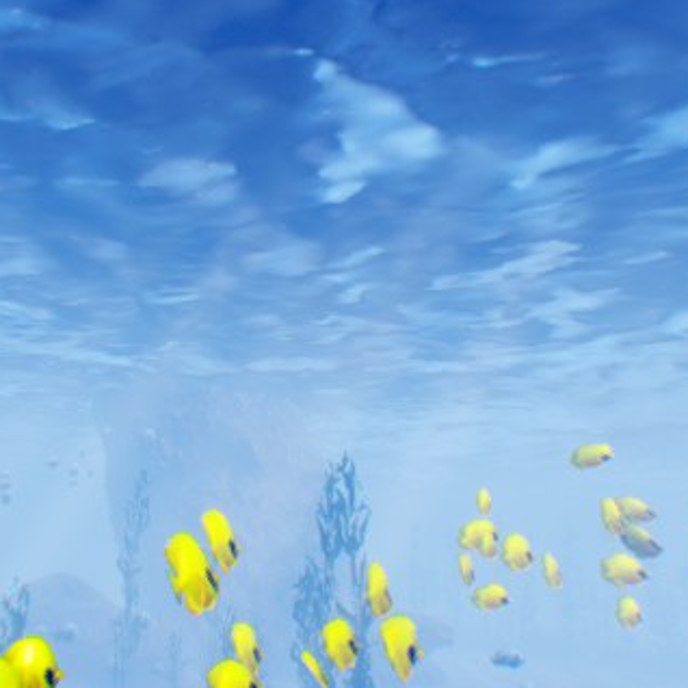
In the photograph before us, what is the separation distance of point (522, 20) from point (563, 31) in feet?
2.28

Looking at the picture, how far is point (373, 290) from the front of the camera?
20.9m

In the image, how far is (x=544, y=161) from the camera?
14.0 m

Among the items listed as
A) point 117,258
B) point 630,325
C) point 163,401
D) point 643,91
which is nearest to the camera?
point 643,91

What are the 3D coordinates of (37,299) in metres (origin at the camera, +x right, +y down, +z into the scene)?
(-10.07, -1.47, 21.29)

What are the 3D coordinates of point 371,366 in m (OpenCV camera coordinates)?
(0.89, 0.87, 29.68)

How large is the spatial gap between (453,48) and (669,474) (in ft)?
205

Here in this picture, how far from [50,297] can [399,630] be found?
59.8 feet

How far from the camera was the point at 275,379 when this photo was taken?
32.1 metres

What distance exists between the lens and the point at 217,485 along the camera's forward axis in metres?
30.8

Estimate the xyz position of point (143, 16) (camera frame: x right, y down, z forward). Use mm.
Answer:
(-2951, -4816, 9550)

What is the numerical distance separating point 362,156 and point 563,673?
33213mm

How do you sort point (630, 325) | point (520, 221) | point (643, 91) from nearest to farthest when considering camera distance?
point (643, 91)
point (520, 221)
point (630, 325)

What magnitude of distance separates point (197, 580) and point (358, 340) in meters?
21.4

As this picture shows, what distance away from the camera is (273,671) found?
3044 cm

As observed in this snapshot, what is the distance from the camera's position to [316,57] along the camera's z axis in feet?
35.0

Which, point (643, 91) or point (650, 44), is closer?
point (650, 44)

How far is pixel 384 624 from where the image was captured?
620 cm

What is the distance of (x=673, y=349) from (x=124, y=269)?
19649mm

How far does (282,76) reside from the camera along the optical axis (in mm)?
11080

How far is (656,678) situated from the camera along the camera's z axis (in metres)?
38.8

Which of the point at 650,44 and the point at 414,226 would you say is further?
the point at 414,226

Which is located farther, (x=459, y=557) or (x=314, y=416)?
(x=314, y=416)
